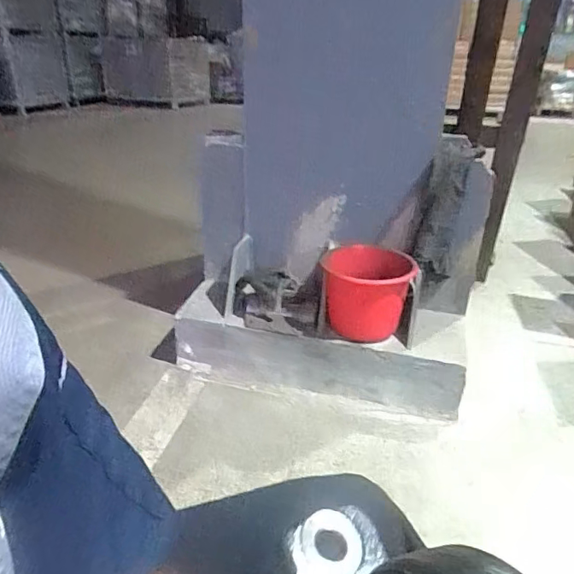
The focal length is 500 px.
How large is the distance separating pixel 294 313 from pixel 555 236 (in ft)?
5.470

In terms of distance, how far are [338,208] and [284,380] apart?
0.461 metres

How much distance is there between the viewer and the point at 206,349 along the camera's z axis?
1.287 m

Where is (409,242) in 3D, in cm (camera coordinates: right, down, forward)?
(30.2, -11.1, 122.3)

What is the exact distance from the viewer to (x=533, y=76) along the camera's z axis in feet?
4.610

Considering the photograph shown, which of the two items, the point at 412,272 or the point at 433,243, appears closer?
the point at 412,272

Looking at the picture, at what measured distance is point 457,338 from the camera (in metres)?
1.187

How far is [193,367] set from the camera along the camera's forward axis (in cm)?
131.5

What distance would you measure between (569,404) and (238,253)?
3.058ft

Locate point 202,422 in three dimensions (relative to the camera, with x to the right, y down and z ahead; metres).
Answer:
(-0.200, 0.319, 1.167)

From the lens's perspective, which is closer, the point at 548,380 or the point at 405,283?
the point at 405,283

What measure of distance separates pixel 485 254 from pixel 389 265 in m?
0.671

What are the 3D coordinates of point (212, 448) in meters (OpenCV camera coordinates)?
(-0.163, 0.353, 1.082)

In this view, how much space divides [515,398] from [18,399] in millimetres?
1284

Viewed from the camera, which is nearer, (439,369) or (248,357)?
(439,369)

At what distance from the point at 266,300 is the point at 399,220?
39.9 centimetres

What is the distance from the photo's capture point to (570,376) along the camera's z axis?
1338 mm

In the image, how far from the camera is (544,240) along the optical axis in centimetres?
231.0

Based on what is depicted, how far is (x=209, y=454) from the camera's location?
1.064 metres

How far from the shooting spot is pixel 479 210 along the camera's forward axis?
1181 mm

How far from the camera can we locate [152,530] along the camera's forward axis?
308 mm
